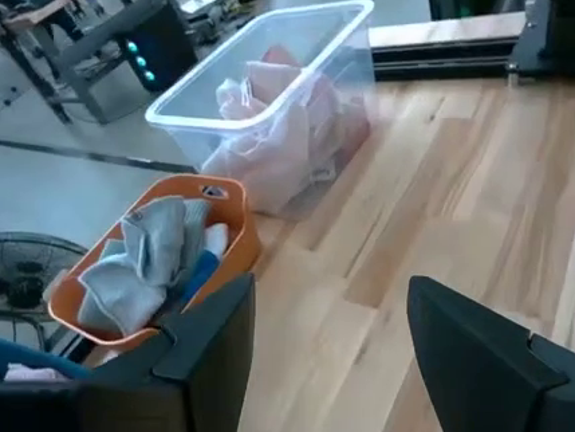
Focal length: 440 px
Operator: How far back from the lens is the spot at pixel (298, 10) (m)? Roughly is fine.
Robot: 0.56
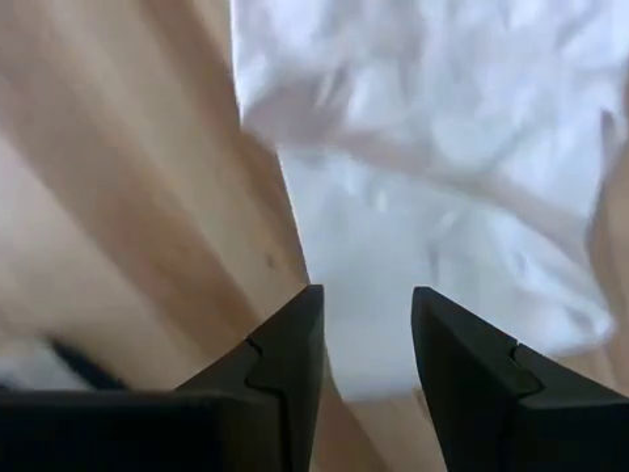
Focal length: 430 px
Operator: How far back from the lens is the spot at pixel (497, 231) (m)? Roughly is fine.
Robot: 0.15
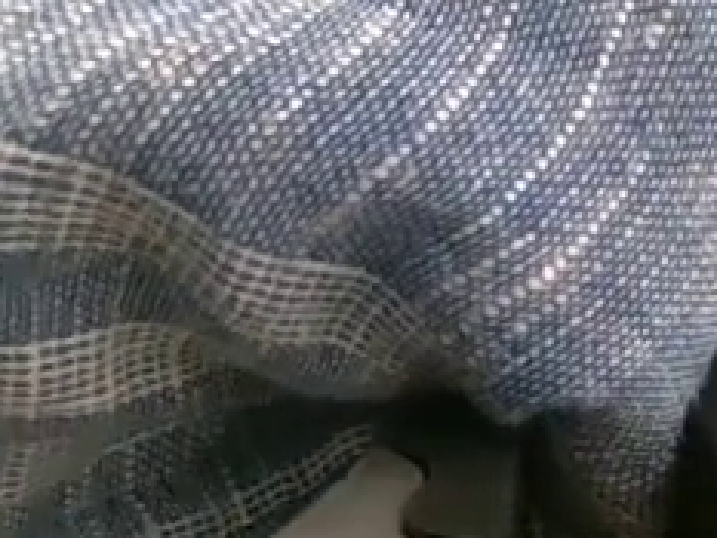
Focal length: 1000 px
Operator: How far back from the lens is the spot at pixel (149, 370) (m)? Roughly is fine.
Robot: 0.09
